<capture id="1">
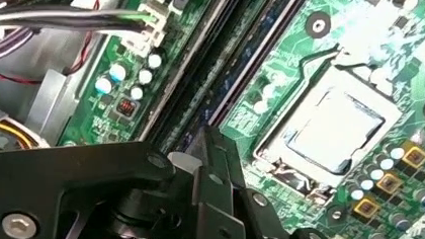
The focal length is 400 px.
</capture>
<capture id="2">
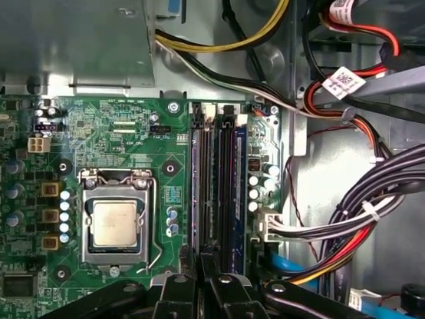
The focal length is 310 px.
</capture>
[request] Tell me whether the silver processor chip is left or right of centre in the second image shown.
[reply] left
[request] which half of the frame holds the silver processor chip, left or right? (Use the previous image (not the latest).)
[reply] right
